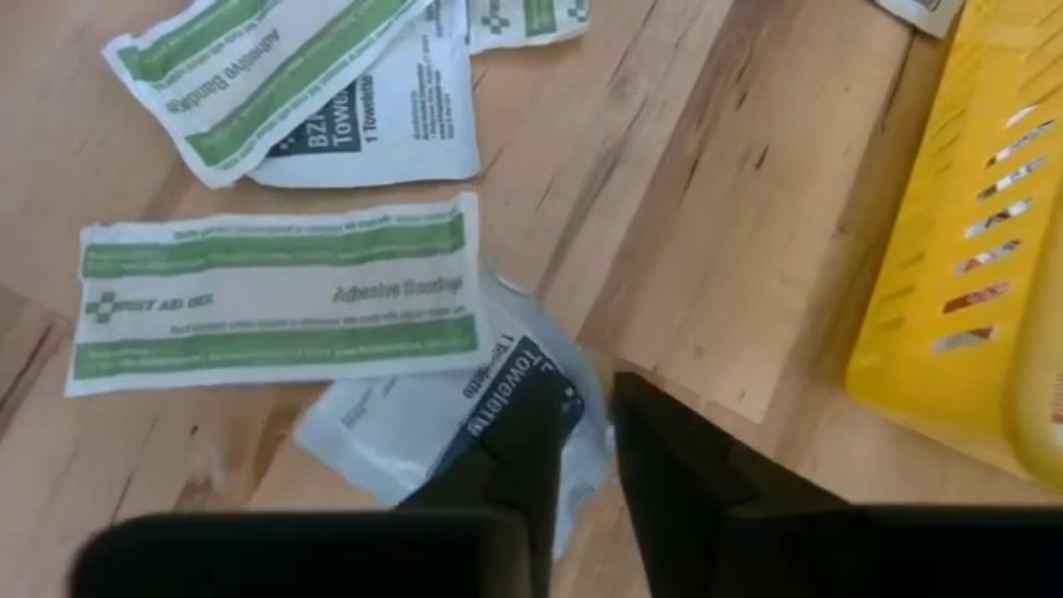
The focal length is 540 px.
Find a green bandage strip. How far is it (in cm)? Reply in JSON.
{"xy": [274, 289], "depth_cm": 11.0}
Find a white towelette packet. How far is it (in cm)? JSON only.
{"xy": [424, 422], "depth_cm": 10.9}
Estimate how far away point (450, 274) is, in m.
0.115
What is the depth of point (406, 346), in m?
0.111
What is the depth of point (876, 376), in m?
0.106
